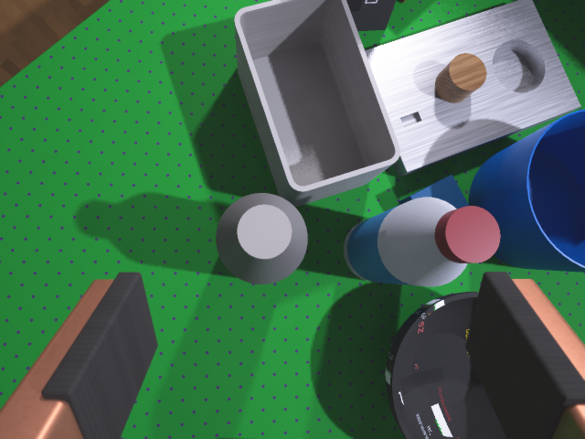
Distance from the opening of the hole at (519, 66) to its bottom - 1.7 cm
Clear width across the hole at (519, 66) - 5.5 cm
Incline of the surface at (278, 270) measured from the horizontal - 61 degrees
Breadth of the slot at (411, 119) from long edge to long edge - 1.0 cm
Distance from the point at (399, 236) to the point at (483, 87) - 23.1 cm
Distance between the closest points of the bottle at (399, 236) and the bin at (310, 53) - 3.2 cm
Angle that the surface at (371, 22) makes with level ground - 76 degrees
